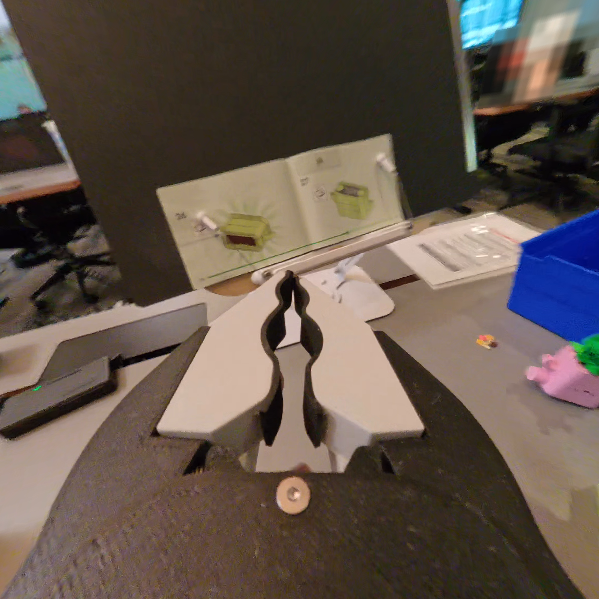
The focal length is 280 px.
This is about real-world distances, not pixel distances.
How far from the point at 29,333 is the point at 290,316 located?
498mm

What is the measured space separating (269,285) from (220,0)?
31.5 centimetres

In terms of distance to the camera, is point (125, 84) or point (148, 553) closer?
point (148, 553)

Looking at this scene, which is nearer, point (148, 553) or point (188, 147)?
point (148, 553)

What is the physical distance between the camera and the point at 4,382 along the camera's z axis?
42.8cm

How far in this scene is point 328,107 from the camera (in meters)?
0.312

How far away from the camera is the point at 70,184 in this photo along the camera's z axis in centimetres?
128.4

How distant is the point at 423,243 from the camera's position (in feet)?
1.973

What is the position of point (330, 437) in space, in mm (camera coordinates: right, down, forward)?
(8, 36, 72)

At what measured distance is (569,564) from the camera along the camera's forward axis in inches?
7.96

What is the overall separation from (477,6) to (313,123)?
6867mm

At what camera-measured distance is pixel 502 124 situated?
6.790ft

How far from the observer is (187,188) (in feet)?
0.943

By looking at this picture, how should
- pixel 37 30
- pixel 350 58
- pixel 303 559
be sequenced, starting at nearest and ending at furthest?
1. pixel 303 559
2. pixel 37 30
3. pixel 350 58

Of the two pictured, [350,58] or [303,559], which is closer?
[303,559]

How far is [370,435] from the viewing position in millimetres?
64

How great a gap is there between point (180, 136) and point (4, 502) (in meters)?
0.415

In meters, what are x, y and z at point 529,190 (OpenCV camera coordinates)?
(1.859, -0.869, 2.291)

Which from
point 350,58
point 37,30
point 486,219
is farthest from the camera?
point 486,219

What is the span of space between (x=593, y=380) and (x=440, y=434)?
31.9 centimetres

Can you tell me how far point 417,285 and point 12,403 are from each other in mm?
615

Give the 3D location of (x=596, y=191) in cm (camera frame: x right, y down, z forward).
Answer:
(232.6, -83.4, 222.4)

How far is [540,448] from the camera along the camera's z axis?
26.4 cm
